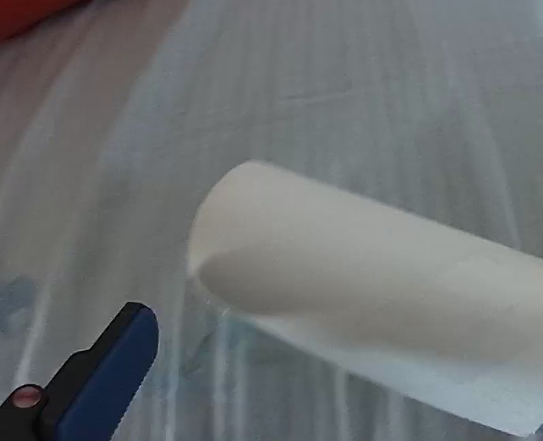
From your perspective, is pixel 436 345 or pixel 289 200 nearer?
pixel 436 345

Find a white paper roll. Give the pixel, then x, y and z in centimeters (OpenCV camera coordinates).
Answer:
[388,299], at (2.6, 1.8, 9.0)

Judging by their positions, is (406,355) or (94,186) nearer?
(406,355)

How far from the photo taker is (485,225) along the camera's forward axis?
0.125m

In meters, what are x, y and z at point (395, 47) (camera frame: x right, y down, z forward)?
(0.054, -0.077, 0.168)

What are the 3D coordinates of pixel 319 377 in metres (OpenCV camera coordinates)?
(0.014, 0.049, 0.123)

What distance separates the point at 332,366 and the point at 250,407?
3.0cm

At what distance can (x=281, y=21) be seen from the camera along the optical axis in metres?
0.197

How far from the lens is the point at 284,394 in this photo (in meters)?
0.123

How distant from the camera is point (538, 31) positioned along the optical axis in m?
0.151

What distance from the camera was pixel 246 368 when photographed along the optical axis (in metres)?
0.130

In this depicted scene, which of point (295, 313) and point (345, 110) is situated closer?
point (295, 313)

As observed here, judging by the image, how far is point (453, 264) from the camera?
3.46 inches

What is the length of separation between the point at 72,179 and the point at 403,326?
0.171 metres

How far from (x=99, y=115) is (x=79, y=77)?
1.91 inches

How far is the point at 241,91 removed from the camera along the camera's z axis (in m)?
0.182

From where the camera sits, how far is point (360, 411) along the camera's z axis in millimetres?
114
